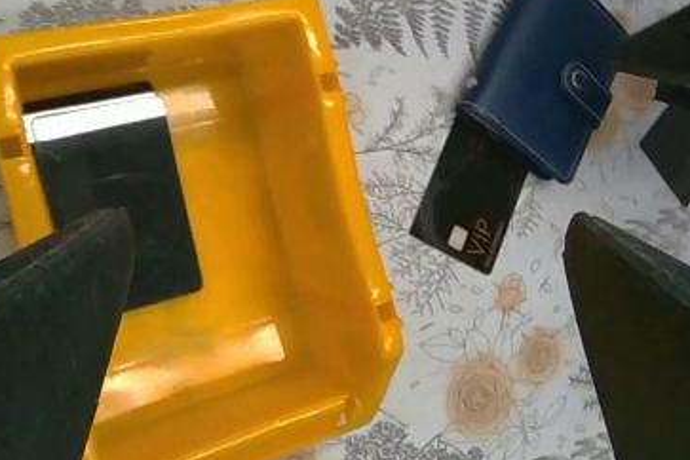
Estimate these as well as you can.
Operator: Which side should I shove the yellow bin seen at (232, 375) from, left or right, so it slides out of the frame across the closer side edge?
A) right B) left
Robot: A) right
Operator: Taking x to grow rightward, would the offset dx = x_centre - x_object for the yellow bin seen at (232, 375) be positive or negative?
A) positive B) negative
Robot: A) positive
